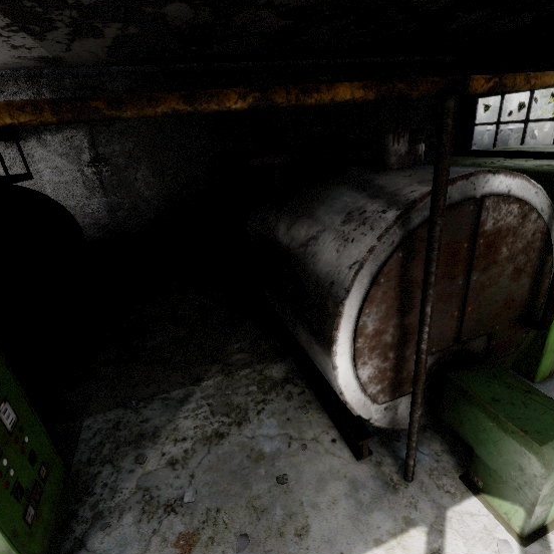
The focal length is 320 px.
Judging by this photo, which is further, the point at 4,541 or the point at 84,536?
the point at 84,536

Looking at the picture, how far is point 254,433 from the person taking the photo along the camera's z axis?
5.11 metres

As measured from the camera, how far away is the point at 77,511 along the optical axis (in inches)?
168

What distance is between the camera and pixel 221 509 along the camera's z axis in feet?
13.4

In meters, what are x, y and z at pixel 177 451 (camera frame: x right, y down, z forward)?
(-1.53, 2.68, 4.96)

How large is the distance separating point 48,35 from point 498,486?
12.2 meters

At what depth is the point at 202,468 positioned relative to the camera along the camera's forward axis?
4649mm

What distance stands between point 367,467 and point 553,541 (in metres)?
2.02

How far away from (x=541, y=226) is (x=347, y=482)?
411cm

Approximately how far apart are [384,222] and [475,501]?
11.8 feet

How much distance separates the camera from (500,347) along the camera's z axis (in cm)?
458

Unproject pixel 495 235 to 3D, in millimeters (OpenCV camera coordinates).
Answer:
(2569, -488, 3723)

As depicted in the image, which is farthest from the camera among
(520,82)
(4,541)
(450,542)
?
(450,542)

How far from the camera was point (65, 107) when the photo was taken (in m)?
1.74

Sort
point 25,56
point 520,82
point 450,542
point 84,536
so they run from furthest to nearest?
point 25,56 > point 84,536 > point 450,542 > point 520,82

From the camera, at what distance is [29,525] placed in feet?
11.4

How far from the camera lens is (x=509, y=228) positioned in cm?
376

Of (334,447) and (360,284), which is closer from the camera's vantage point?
(360,284)

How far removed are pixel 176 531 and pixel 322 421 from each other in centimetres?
246

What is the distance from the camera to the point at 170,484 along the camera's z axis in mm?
4481

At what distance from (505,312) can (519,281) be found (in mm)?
457

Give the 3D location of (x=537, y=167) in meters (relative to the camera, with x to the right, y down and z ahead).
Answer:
(6.31, -2.65, 7.65)

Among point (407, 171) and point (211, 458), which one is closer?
point (407, 171)
